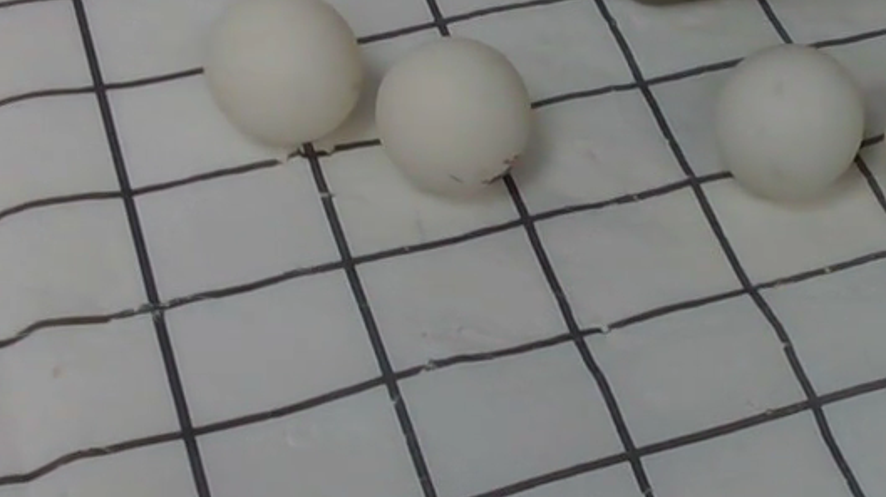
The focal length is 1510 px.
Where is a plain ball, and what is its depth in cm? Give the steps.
Pixel: (282, 59)
Endpoints: (214, 101), (352, 32)
Size in pixels = sqrt((352 - 214)^2 + (101 - 32)^2) = 154 px
Real size ≈ 4.1 cm
Depth = focal length * real size / size in pixels = 1510 * 4.1 / 154 = 40.2 cm
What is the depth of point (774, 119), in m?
0.394
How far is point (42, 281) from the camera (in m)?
0.380
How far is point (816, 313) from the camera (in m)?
0.396
